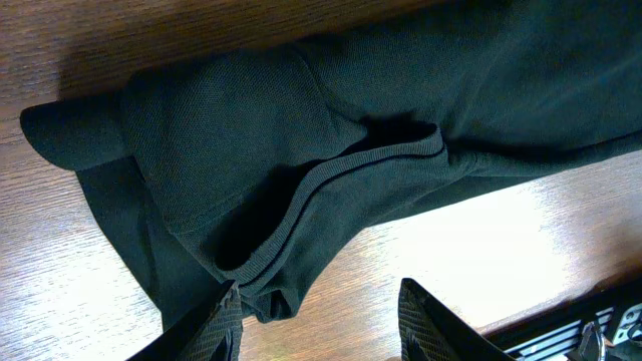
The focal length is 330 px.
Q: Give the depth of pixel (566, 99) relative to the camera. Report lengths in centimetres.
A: 25
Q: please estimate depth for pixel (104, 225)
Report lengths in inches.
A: 7
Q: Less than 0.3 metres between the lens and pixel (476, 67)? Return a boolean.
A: True
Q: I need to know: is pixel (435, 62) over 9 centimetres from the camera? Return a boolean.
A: True
